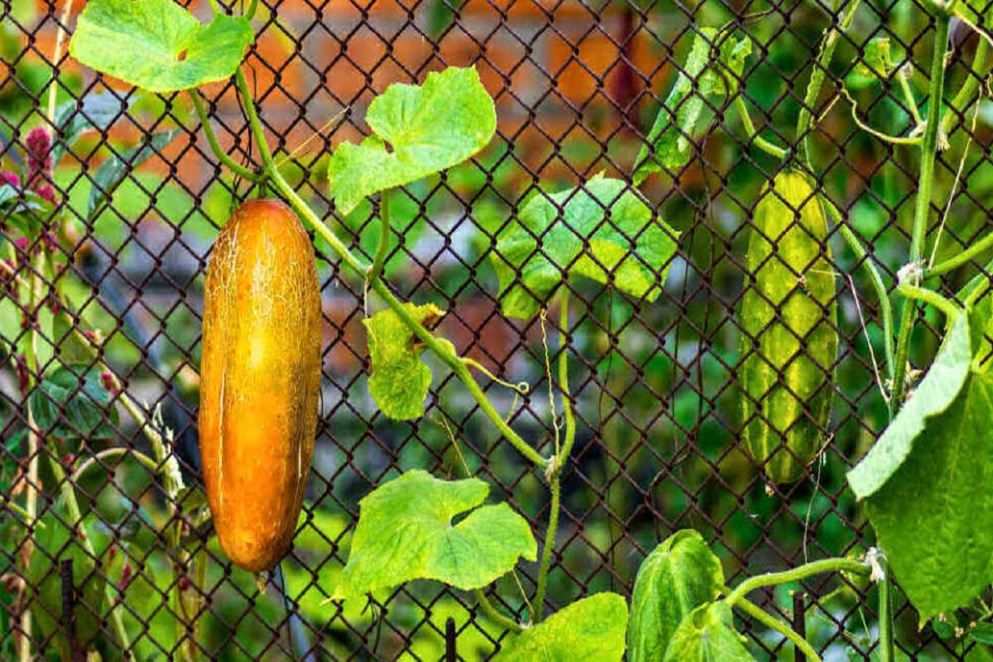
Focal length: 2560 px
How far are the orange ripe cucumber located at (259,379) and the green cucumber located at (786,329) from each other? About 0.32 m, straight-line.
How far apart, point to point, are the large green leaf located at (431,537) and the spot at (945,538)? Roughly 0.29 m.
distance from the spot at (808,264) to the spot at (538,287)? About 0.16 m.
What is the distance between the camera and the green cucumber located at (786,329)? Roughly 1.52 m from the viewpoint.
